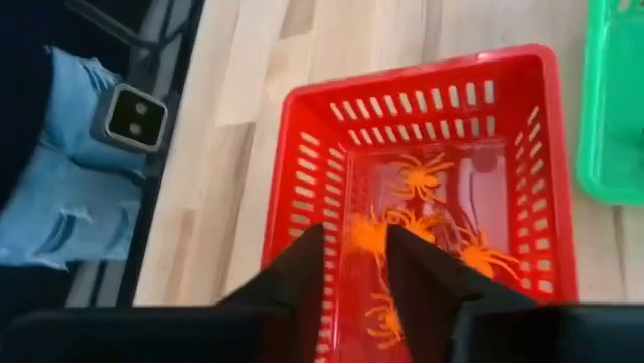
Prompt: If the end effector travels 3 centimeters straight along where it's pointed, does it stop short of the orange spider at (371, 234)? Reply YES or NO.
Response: YES

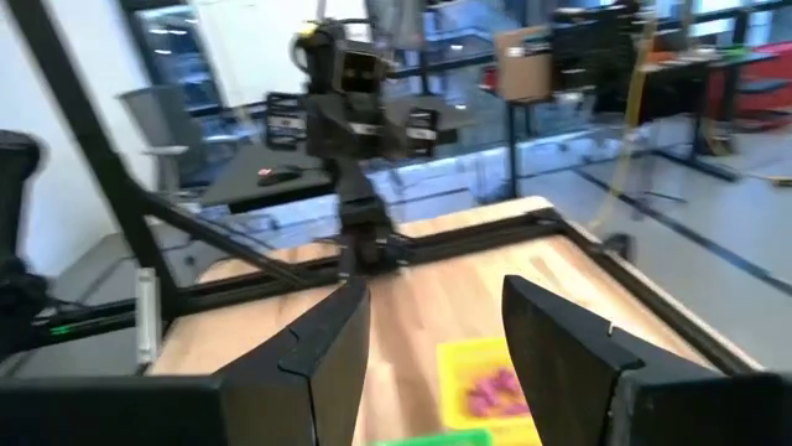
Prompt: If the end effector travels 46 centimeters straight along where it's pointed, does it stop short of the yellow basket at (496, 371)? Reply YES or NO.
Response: NO

